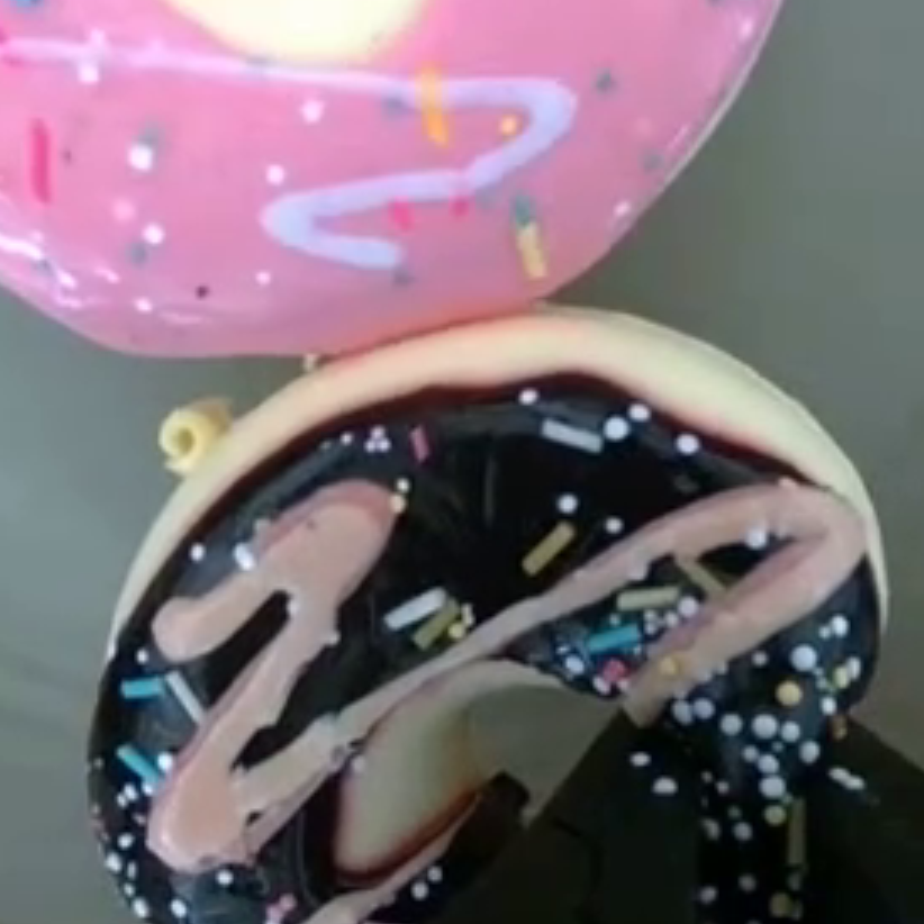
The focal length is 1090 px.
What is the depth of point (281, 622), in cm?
8.7
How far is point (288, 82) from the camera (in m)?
0.075
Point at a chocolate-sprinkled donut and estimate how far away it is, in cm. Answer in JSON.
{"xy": [531, 504], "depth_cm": 8.3}
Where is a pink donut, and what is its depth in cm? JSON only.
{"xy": [224, 193], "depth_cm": 7.9}
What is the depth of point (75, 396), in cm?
11.5
